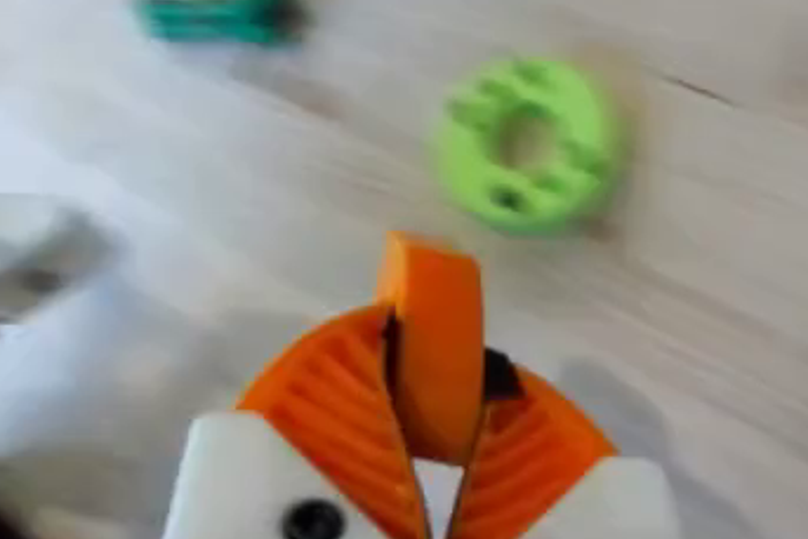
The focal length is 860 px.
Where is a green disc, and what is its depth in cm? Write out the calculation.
Position in the image: (526, 196)
Endpoints: (436, 145), (620, 145)
Size in the image = 620 - 436 = 184 px
Real size: about 9.0 cm
Depth = focal length * real size / size in the image = 860 * 9.0 / 184 = 42.1 cm
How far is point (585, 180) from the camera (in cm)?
40.1
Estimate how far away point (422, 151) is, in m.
0.456
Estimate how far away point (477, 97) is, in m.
0.433
